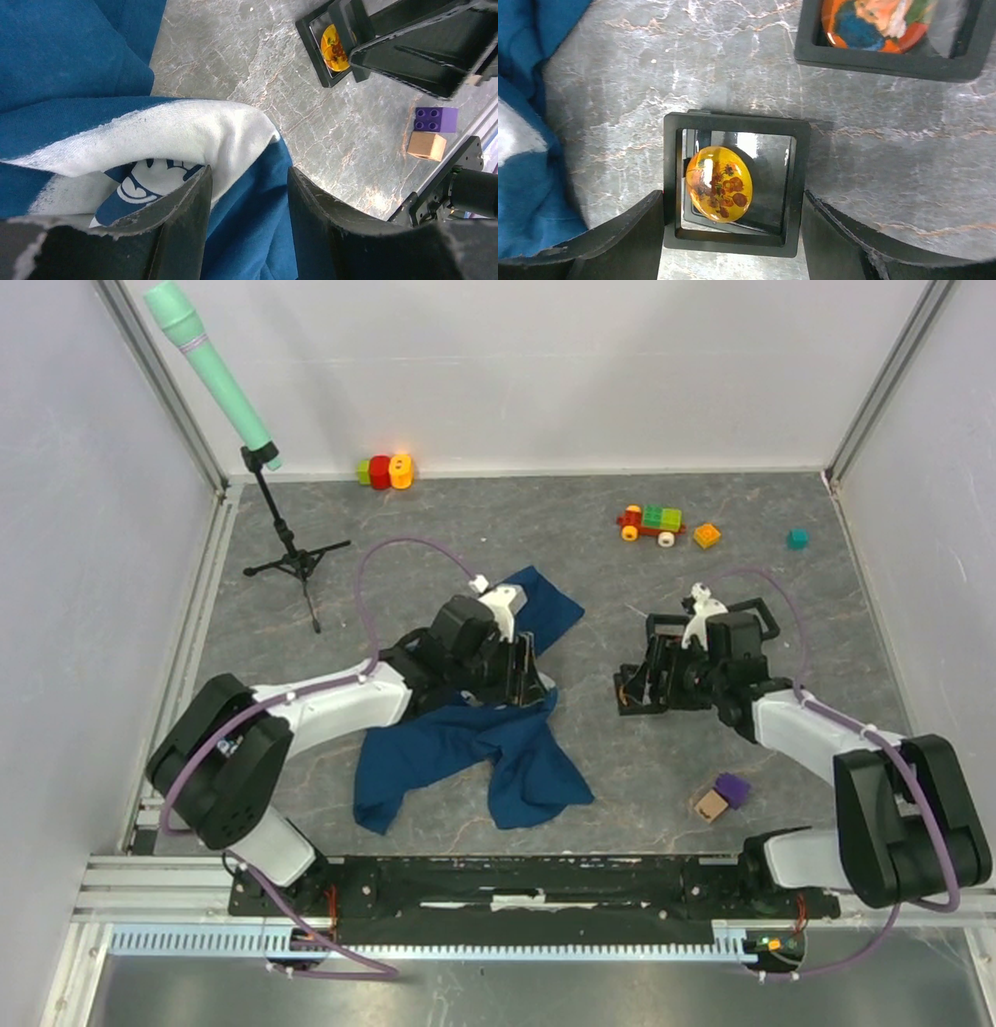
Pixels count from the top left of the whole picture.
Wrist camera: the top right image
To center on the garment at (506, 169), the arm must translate left.
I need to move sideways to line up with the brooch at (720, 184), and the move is 0.3 in to the left.
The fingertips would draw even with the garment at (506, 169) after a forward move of 1.1 in.
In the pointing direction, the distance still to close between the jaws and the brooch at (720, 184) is 0.5 in.
